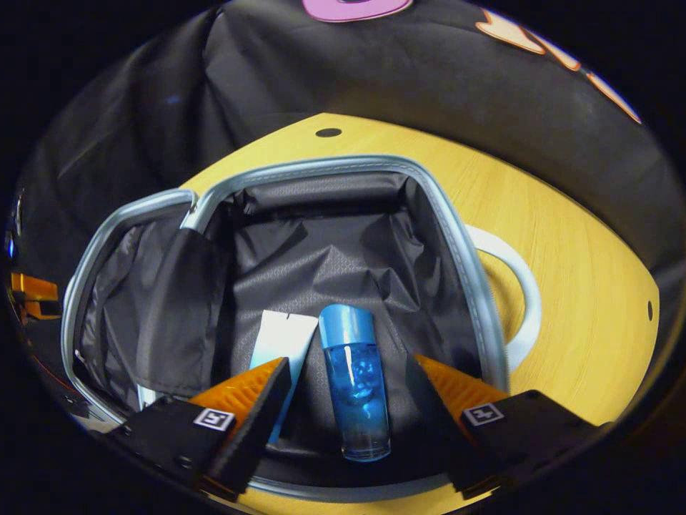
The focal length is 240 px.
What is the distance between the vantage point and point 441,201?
0.17 meters

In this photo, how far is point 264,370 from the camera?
117 mm

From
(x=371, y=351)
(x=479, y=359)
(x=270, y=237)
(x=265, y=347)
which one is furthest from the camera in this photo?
(x=270, y=237)

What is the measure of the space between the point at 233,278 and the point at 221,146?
795 mm

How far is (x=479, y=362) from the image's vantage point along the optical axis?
0.348ft

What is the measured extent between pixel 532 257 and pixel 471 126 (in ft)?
1.00

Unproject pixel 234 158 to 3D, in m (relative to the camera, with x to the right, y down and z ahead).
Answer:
(-0.232, -0.243, 0.409)

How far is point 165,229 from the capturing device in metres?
0.21

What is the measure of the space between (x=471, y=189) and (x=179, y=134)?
90.9cm

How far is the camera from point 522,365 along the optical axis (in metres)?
0.15

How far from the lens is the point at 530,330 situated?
119 mm

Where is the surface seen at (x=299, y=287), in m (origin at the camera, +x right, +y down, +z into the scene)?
(-0.039, 0.031, 0.201)

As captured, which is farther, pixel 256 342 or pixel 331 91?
pixel 331 91

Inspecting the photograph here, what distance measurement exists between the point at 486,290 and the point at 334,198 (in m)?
0.18

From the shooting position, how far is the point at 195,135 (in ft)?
1.97

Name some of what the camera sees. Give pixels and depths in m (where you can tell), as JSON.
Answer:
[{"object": "light-blue suitcase", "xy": [454, 235], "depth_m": 0.155}, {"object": "wooden table", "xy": [576, 235]}, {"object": "white-and-blue tube", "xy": [279, 340], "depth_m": 0.169}, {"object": "blue bottle", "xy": [354, 386], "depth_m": 0.128}]

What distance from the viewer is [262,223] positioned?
10.06 inches

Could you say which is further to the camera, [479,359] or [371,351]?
[371,351]
